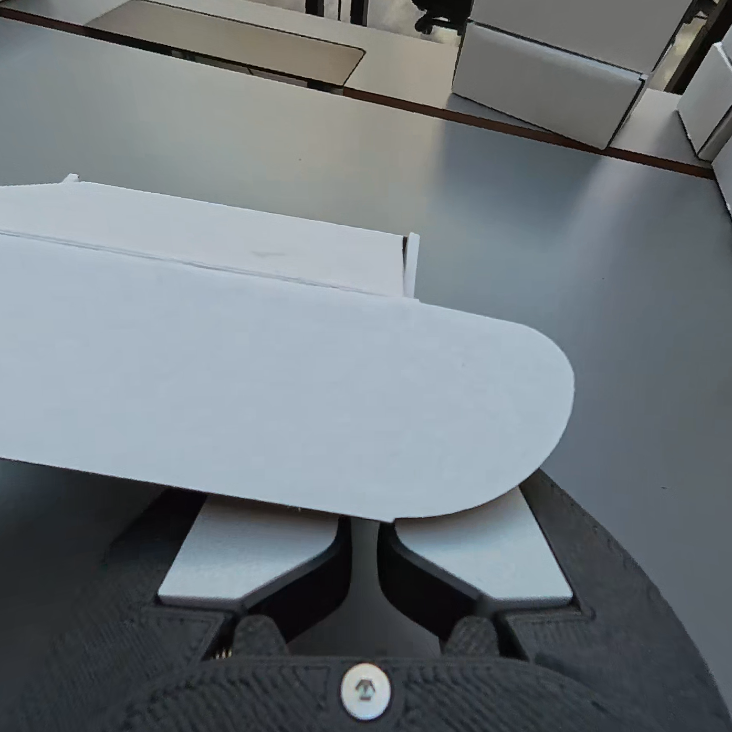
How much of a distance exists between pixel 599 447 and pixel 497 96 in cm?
34.6

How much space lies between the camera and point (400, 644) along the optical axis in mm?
141

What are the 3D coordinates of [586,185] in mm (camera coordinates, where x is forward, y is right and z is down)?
(347, 175, -140)

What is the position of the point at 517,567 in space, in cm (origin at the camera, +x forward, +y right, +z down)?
(6.6, 2.5, 3.3)

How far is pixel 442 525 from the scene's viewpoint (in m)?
0.073

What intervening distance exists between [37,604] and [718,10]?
83.25 inches

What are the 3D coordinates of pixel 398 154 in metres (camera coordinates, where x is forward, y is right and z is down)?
(0.345, 0.026, -0.163)

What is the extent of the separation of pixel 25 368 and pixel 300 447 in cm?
5.0

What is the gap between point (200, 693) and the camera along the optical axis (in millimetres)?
47

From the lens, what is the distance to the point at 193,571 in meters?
0.065

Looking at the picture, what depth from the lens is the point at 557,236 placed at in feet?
0.990

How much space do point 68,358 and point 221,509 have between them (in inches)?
1.52

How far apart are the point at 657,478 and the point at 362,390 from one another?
183mm

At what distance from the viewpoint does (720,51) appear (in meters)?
0.400

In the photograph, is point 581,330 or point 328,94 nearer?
point 581,330

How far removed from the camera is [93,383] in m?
0.075

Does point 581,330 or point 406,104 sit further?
point 406,104

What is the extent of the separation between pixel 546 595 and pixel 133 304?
8.8 centimetres

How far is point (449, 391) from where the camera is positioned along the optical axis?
0.082 meters

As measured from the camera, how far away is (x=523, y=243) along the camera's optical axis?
0.292 m
